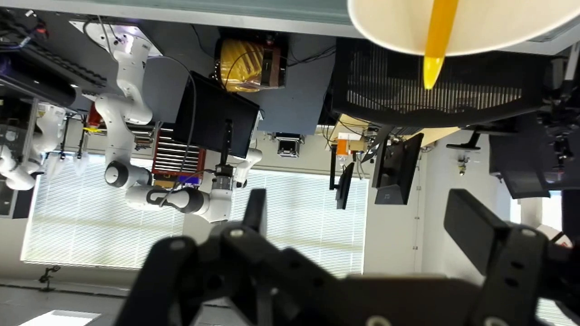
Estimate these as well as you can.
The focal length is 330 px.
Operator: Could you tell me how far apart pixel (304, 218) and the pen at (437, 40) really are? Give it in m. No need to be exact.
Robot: 5.5 metres
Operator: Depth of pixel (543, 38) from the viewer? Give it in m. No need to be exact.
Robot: 0.3 metres
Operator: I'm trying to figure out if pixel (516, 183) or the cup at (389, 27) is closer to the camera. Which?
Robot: The cup at (389, 27)
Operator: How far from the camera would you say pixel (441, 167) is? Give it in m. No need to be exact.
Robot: 4.8 metres
